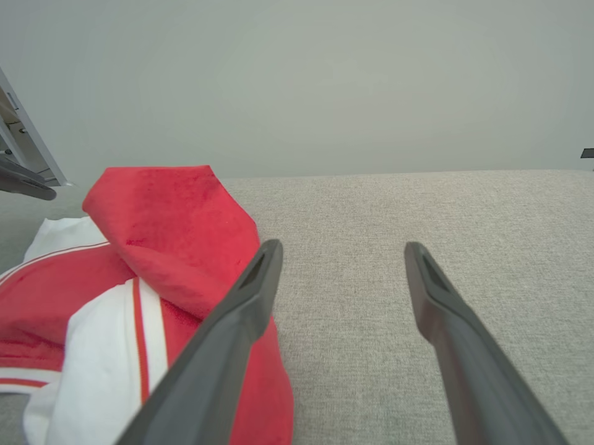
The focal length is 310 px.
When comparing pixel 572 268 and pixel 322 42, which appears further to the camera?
pixel 322 42

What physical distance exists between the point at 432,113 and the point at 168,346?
557 mm

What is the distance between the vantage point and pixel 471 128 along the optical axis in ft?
1.747

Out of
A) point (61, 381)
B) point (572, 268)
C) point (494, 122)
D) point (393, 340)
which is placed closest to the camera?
point (61, 381)

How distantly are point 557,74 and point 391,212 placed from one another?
45.0cm

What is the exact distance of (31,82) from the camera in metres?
0.649

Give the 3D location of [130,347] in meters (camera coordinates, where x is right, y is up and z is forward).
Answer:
(-0.077, -0.058, 0.149)

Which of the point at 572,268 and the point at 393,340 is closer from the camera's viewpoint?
the point at 393,340

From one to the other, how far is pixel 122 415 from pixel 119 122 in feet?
2.215

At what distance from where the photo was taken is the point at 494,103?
0.500m

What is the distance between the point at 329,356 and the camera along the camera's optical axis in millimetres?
175

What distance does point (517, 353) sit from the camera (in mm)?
158

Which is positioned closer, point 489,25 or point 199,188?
point 199,188

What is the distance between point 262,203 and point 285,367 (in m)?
0.195

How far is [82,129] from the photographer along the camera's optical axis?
0.693 meters

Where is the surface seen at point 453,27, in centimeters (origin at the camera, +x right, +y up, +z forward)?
(24.7, 31.0, 44.8)

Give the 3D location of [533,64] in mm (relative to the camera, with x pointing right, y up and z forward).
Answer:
(392, 264, 453)

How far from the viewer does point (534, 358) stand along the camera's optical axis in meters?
0.154

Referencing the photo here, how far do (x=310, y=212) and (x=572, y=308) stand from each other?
8.69 inches

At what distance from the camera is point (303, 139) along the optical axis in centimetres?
61.0

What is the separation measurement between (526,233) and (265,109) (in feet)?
1.598

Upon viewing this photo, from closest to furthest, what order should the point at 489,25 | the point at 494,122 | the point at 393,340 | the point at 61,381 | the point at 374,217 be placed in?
the point at 61,381 → the point at 393,340 → the point at 374,217 → the point at 489,25 → the point at 494,122

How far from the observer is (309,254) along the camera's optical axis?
251 millimetres
